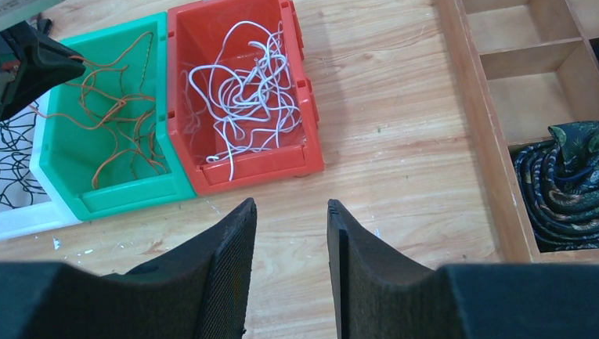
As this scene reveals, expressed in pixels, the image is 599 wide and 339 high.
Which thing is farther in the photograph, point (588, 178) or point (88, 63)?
point (88, 63)

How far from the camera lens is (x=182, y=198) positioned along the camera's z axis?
313 millimetres

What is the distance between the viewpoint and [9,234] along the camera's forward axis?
0.334 metres

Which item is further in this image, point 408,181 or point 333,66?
point 333,66

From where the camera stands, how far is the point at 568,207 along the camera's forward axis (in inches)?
8.60

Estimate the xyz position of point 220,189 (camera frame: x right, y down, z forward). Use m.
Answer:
(-0.072, 0.018, 0.308)

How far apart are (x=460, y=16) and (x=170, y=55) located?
0.875 ft

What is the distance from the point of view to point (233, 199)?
33.4cm

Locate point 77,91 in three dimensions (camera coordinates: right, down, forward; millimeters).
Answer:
(-224, -79, 342)

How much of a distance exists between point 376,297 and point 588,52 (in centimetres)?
32.5

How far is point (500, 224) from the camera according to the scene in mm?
265

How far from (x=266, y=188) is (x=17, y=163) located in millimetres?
294

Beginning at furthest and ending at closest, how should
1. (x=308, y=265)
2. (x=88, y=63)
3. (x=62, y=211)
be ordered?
1. (x=88, y=63)
2. (x=62, y=211)
3. (x=308, y=265)

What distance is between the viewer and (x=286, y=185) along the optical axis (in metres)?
0.328

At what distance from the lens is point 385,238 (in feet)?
0.963

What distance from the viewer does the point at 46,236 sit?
0.363 meters

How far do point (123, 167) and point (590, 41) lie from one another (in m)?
0.454

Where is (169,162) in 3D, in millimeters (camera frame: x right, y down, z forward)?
(-112, -6, 293)

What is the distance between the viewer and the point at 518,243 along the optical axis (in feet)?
0.782

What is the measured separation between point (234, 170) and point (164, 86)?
97 mm

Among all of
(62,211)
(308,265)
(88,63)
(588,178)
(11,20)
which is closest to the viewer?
(11,20)

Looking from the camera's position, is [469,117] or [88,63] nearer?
[469,117]

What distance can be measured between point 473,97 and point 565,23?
103 millimetres
